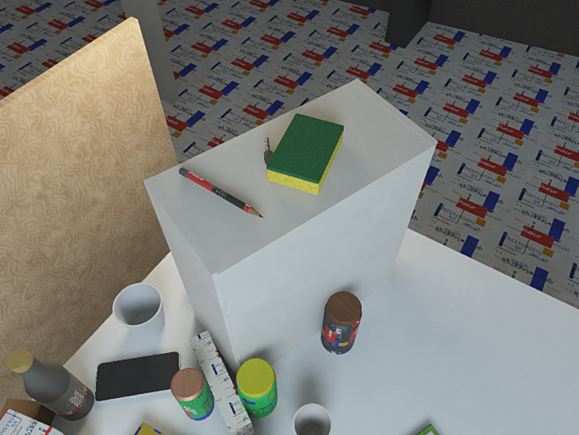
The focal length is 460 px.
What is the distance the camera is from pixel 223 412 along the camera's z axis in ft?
2.488

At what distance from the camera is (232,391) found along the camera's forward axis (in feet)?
2.552

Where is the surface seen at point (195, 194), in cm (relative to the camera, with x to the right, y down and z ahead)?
(-12.3, -3.0, 61.3)

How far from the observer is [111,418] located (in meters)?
0.835

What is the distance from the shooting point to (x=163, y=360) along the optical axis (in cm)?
88.9

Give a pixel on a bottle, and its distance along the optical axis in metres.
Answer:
[52, 385], 0.722 metres

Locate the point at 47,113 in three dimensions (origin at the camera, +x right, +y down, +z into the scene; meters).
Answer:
(-0.523, -0.225, 1.027)

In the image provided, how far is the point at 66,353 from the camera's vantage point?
57.20 inches

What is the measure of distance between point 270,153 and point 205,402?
43.6cm

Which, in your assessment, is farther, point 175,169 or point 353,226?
point 353,226

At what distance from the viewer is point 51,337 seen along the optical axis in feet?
4.456

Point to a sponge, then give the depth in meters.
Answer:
(305, 153), 0.619 meters

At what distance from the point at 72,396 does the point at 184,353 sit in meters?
0.206

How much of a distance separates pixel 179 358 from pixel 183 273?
216 mm

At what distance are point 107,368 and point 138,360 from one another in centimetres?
5.7

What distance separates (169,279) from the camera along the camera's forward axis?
1.004 meters

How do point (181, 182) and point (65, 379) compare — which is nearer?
point (181, 182)

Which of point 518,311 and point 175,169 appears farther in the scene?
point 518,311

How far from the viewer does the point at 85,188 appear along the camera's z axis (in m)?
1.219

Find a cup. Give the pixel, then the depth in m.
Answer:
(312, 426), 0.820 m
